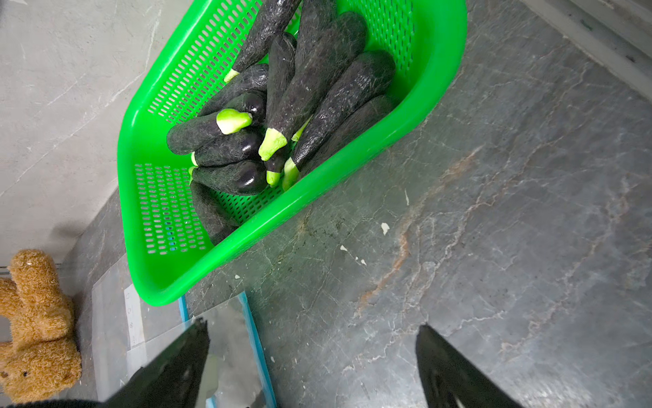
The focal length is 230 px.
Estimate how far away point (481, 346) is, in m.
0.18
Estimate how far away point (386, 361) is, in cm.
20.8
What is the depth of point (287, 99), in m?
0.22
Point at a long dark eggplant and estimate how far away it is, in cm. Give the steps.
Location: (340, 44)
Endpoints: (295, 75), (323, 97)
Span in pixels = √((323 - 295)² + (97 - 75)²) = 36 px
Real span ≈ 3.3 cm
Distance from the camera = focal length · real span / span in pixels = 230 · 3.3 / 36 = 21.1 cm
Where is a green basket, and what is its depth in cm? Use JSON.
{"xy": [417, 29], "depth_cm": 15.1}
